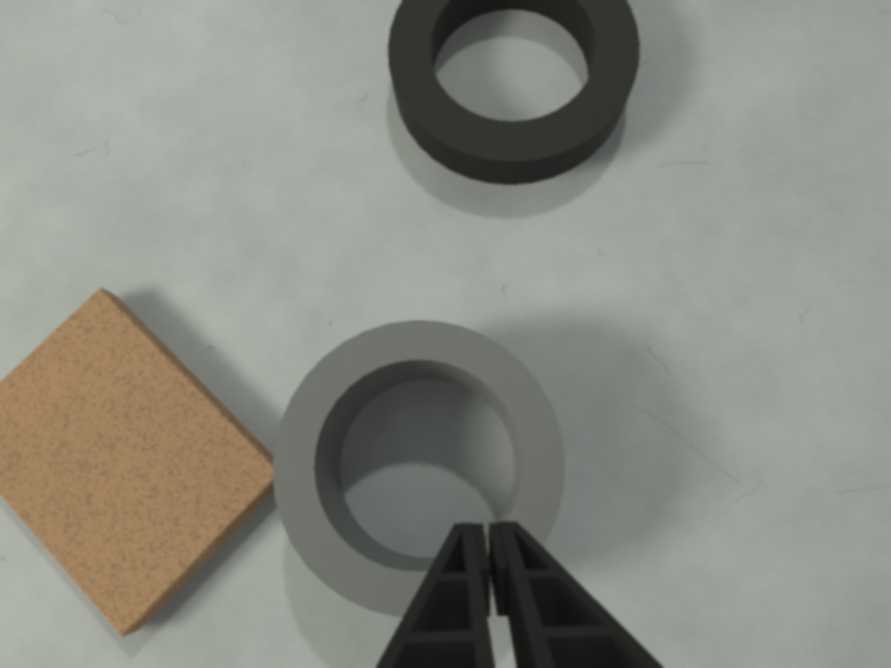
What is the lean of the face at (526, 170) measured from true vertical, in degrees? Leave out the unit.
0
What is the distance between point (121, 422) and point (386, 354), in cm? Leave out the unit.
12.3
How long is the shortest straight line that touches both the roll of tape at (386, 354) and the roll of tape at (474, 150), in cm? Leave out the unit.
8.1
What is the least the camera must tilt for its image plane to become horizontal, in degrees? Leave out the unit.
13
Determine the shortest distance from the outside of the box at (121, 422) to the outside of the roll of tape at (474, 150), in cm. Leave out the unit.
15.0
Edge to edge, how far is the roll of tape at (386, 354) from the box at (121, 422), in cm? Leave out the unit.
0.6
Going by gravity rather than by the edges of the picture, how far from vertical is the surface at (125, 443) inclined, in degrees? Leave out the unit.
90
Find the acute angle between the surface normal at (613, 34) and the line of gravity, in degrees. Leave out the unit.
0
